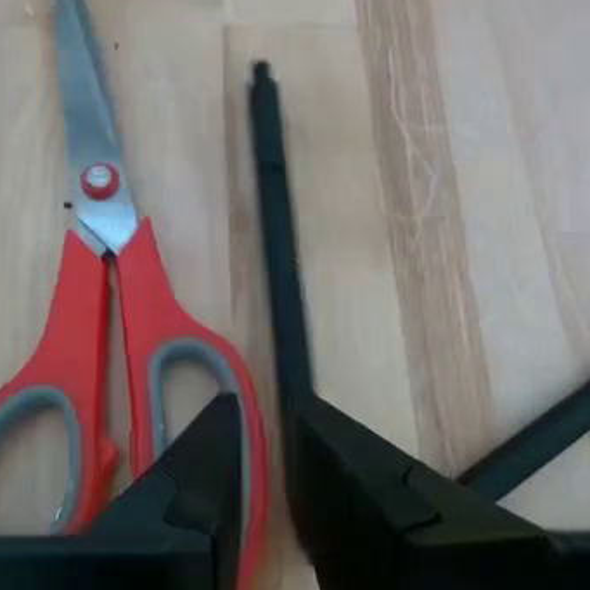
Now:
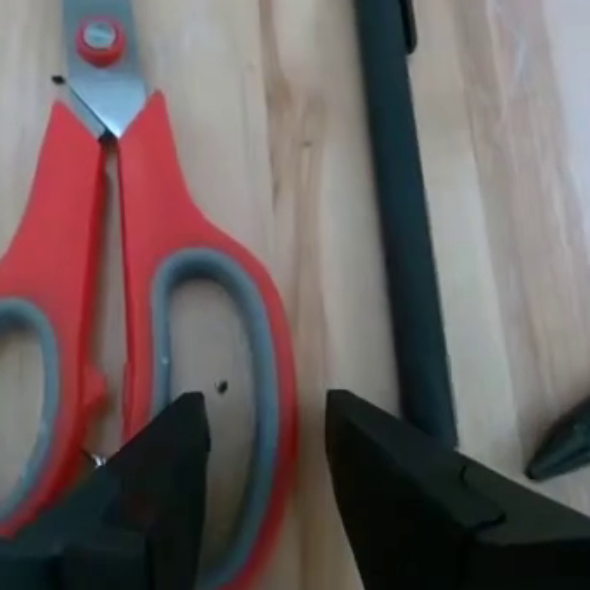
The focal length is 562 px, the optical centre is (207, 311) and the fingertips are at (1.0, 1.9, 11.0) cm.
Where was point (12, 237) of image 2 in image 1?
[41, 336]
